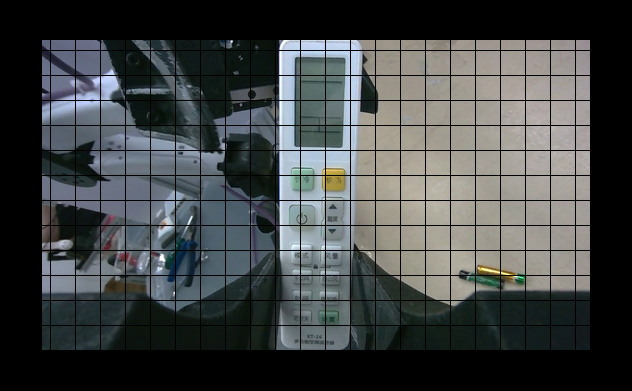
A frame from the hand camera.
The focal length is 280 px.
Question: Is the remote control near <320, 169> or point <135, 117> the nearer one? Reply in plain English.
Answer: Between the remote control near <320, 169> and point <135, 117>, the lens is nearest to the remote control near <320, 169>.

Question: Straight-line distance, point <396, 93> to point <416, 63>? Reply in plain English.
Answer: Point <396, 93> and point <416, 63> are 5.5 cm apart.

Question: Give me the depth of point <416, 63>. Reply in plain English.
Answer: From the viewpoint of this photo, point <416, 63> is 45.5 cm away.

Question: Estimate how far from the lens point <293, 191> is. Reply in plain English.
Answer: Point <293, 191> has a depth from the camera of 12.7 cm.

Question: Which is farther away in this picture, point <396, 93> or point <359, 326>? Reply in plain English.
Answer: Depth comparison of point <396, 93> and point <359, 326>: the farther is point <396, 93>.

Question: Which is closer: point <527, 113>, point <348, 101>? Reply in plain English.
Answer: The nearer to the camera, of point <527, 113> and point <348, 101>, is point <348, 101>.

